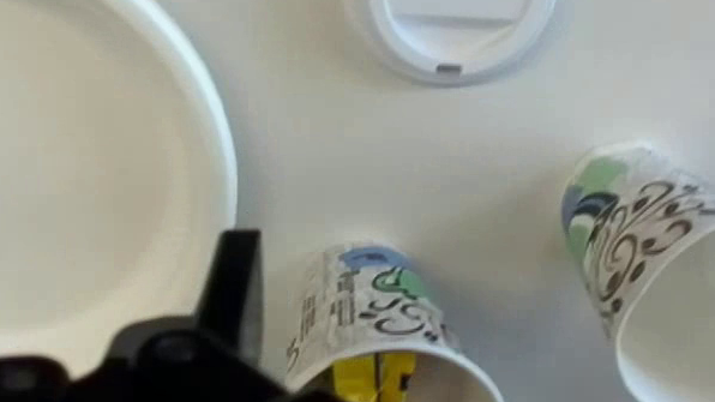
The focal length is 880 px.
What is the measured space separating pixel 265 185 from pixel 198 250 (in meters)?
0.04

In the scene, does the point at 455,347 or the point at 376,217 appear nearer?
the point at 455,347

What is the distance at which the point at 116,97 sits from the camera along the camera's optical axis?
14.69 inches

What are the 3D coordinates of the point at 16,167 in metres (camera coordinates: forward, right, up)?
(0.382, -0.150, 0.015)

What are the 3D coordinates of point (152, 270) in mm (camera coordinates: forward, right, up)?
(404, -94, -32)

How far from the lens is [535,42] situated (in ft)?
1.26

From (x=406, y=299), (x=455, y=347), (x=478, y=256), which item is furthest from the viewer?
(x=478, y=256)

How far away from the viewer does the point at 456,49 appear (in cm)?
37.3

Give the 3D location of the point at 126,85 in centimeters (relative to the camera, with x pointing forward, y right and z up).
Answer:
(37.1, -9.9, 4.9)

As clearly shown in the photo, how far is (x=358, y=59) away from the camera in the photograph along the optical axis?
0.38m

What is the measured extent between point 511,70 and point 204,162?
0.14 meters

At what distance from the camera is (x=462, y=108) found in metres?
0.40

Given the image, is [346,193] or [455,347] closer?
[455,347]

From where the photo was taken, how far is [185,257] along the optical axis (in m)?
0.40

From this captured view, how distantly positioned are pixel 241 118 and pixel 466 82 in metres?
0.10

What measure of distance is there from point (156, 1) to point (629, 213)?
0.21 metres

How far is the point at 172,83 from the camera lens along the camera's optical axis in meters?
0.36

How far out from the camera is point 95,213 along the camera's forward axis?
0.39 m

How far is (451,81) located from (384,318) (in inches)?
4.46

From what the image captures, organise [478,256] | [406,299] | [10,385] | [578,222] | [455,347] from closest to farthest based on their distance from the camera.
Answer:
[10,385] < [455,347] < [406,299] < [578,222] < [478,256]

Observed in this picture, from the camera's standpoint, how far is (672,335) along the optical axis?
1.182 ft

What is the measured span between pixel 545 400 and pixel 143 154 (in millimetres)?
242

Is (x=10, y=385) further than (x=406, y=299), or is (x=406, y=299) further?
(x=406, y=299)
